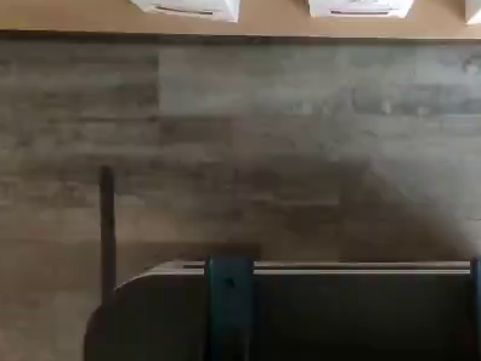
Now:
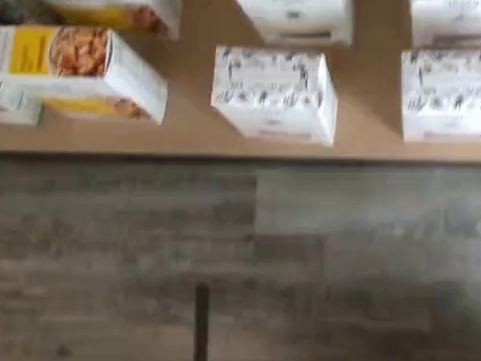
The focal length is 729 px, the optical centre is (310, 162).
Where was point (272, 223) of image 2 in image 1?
[177, 103]
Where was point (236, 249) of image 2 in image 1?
[140, 131]
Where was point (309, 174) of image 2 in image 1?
[213, 52]
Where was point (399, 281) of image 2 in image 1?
[306, 159]
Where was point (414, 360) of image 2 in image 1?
[321, 234]
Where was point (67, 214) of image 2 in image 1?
out of view
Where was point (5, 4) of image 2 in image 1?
out of view
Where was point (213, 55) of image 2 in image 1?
out of view
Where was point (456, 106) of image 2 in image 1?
out of view
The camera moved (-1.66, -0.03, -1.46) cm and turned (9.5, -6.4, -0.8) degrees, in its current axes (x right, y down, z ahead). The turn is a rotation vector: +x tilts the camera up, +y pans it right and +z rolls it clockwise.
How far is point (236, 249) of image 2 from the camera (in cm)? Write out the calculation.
In image 1: (140, 131)
Lens distortion: small
With the camera's turn undone = (140, 131) rotated by (-9.5, 6.4, 0.8) degrees = (223, 250)
Parallax in x = 223 − 236 = -13 px
Pixels from centre = 223 − 310 = -87 px
Depth = (focal length × move right − pixels from centre × move ahead) / parallax = (729 × (-1.66) − (-87) × (-1.46)) / (-13) = (-1210.14 − 127.02) / (-13) = -1337.16 / (-13) = 102.9 cm
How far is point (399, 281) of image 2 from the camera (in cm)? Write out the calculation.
In image 1: (306, 159)
Lens distortion: small
With the camera's turn undone = (306, 159) rotated by (-9.5, 6.4, 0.8) degrees = (388, 282)
Parallax in x = 388 − 399 = -11 px
Pixels from centre = 388 − 310 = 78 px
Depth = (focal length × move right − pixels from centre × move ahead) / parallax = (729 × (-1.66) − 78 × (-1.46)) / (-11) = (-1210.14 − (-113.88)) / (-11) = -1096.26 / (-11) = 99.7 cm
